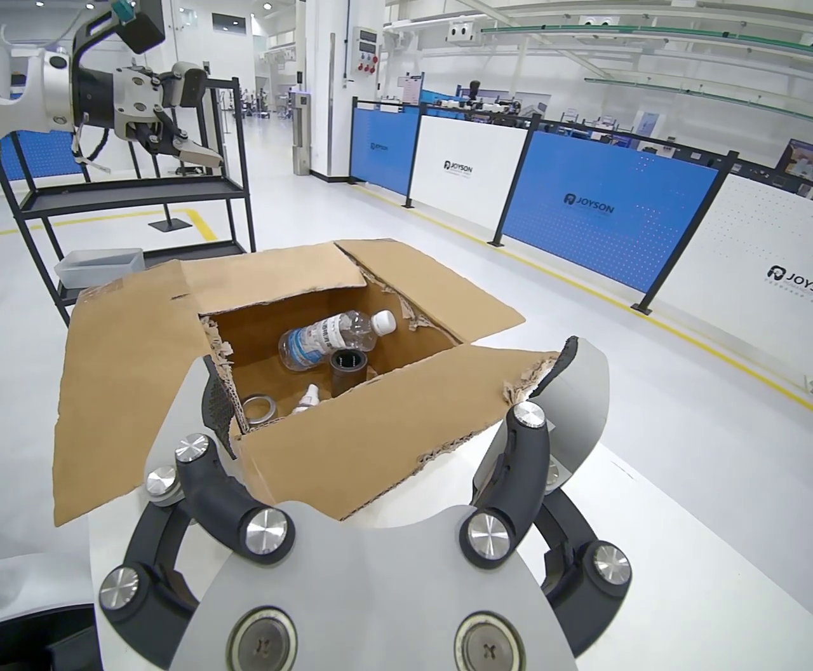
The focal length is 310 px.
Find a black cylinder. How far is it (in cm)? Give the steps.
Pixel: (349, 373)
Edge pixels: (332, 373), (366, 370)
Apparent size = √((366 − 332)² + (373 − 370)²) = 34 px
Actual size ≈ 4.4 cm
Depth = focal length × actual size / apparent size = 310 × 4.4 / 34 = 40.1 cm
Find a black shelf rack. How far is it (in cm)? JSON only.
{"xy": [126, 190], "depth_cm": 119.6}
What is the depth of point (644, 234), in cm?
221.3
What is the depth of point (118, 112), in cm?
31.1
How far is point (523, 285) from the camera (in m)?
2.449
